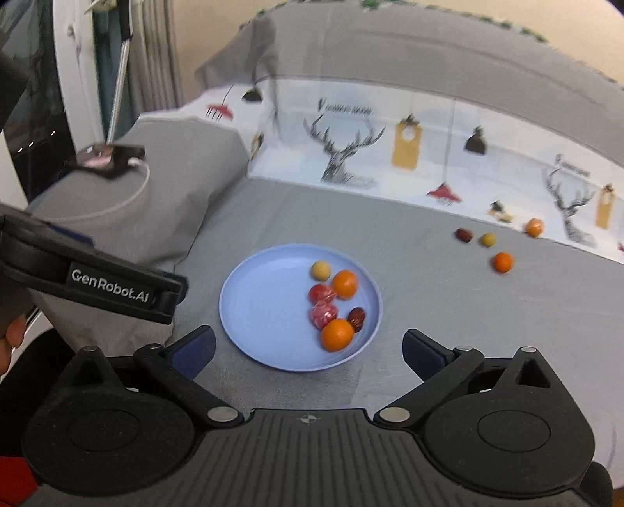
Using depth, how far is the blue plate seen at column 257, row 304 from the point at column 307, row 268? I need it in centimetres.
9.4
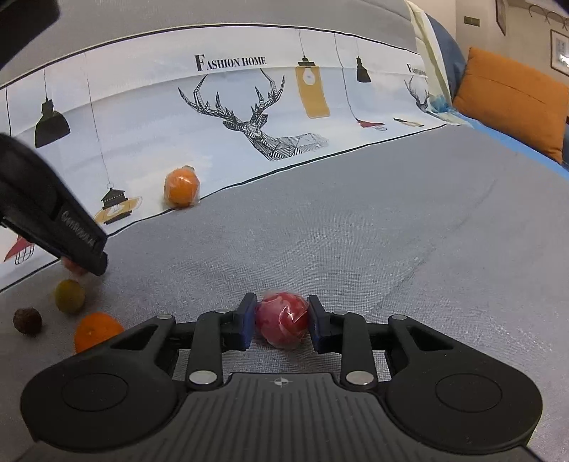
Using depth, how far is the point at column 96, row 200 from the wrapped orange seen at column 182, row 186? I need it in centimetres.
13.6
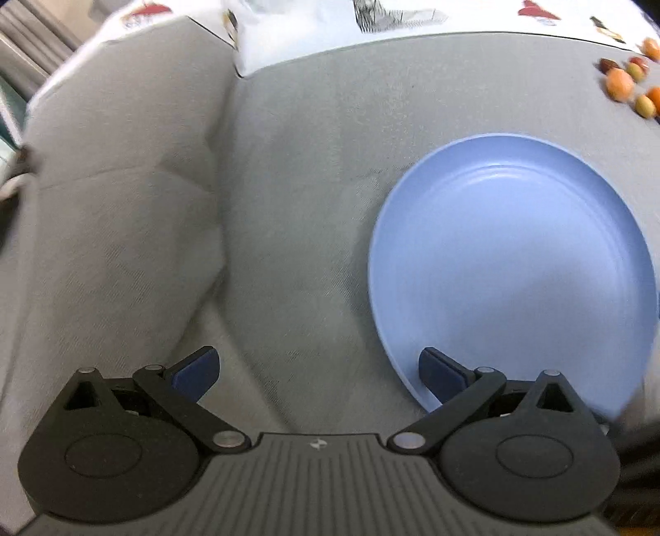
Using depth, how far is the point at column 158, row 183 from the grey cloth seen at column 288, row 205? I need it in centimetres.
10.8
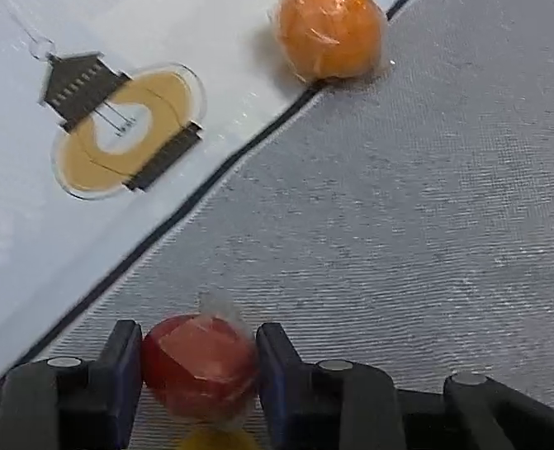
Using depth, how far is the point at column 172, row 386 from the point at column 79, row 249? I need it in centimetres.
9.4
